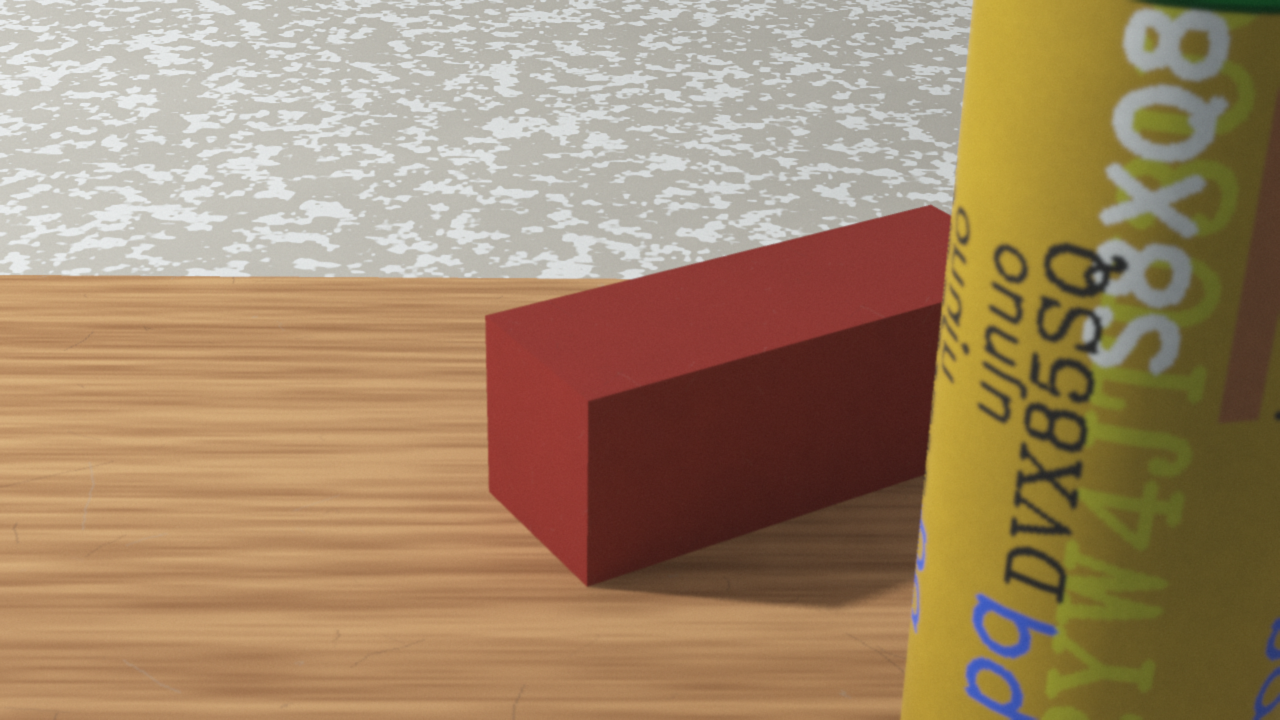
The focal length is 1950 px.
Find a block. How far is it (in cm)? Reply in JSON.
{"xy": [717, 393], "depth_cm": 33.5}
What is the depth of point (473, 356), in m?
0.41
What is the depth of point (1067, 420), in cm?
23.6
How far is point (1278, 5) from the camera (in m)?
0.21
